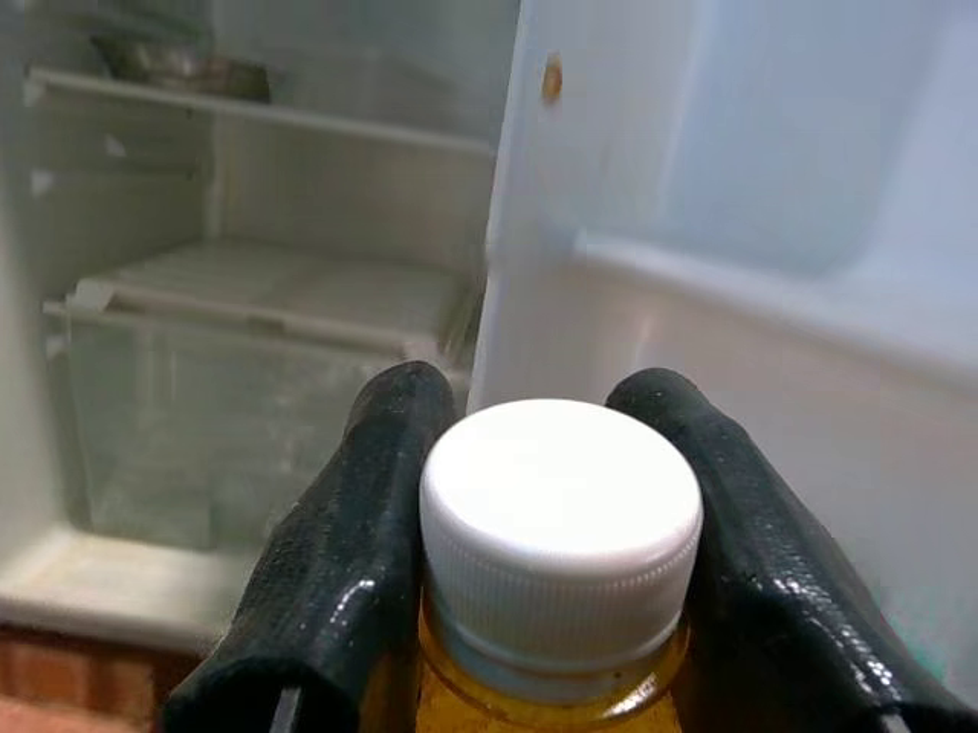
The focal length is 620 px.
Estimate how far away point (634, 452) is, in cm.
6.7
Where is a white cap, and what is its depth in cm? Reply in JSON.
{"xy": [561, 510], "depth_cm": 6.0}
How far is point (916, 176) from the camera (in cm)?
21.3
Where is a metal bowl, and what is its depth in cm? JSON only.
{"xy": [144, 61], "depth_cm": 47.1}
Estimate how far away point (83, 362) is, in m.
0.523
